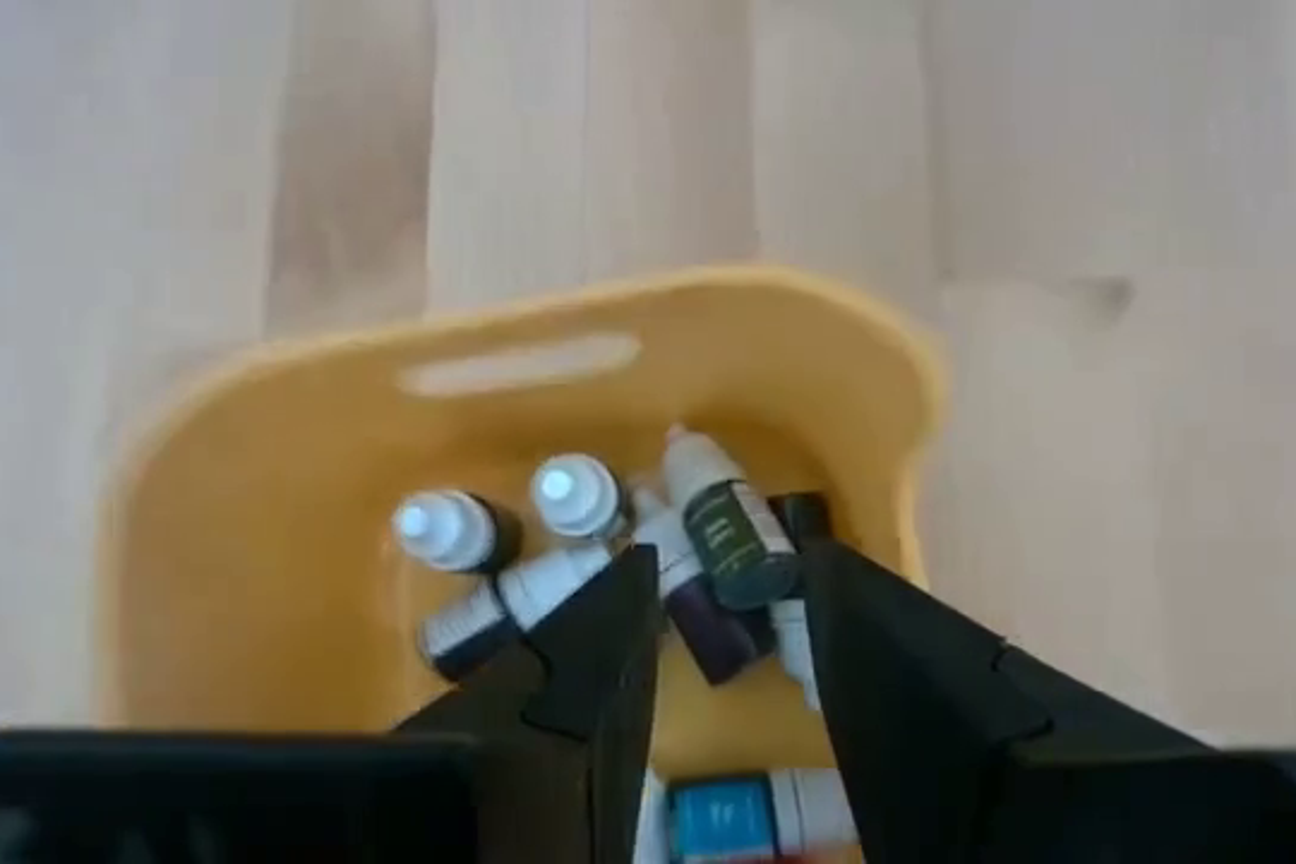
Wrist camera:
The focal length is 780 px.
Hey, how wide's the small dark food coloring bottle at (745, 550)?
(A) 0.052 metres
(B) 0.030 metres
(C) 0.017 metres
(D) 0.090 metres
C
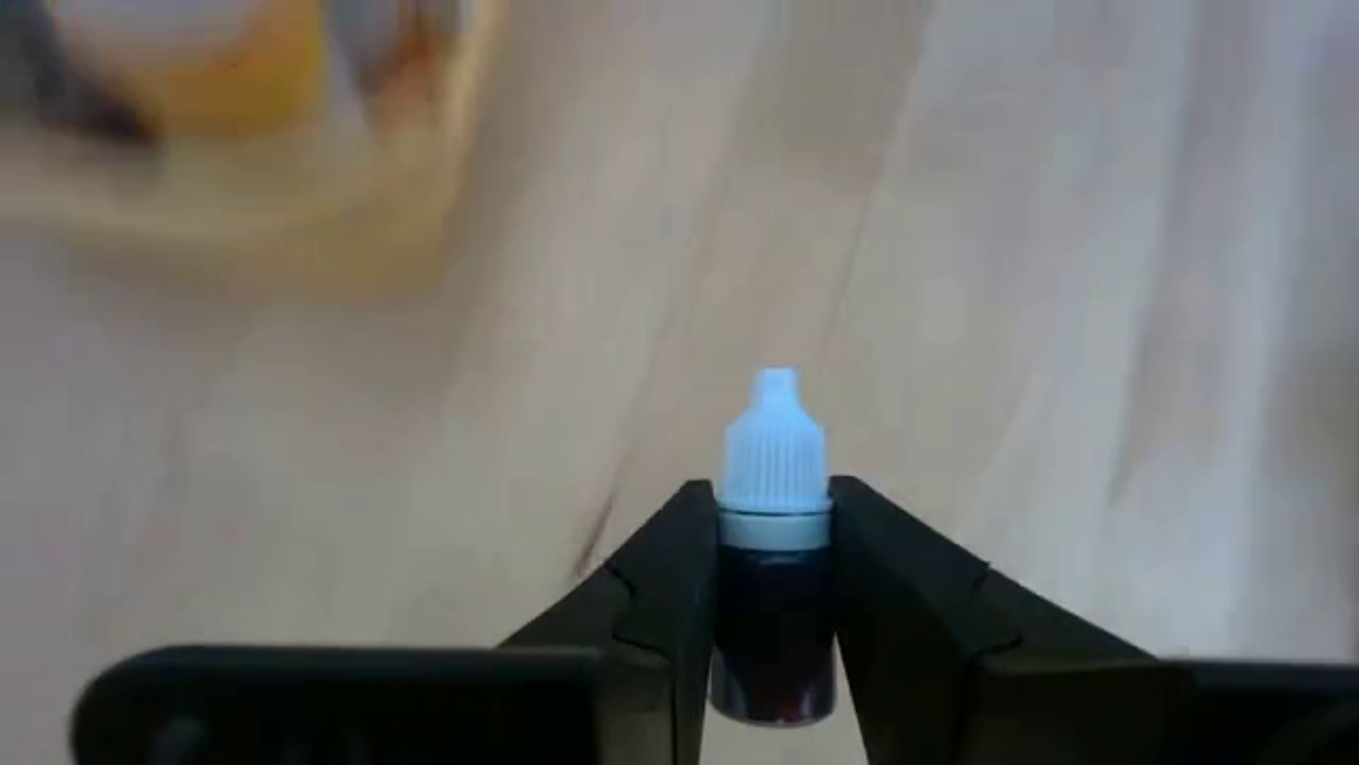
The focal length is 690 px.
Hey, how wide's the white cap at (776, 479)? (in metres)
0.014 metres
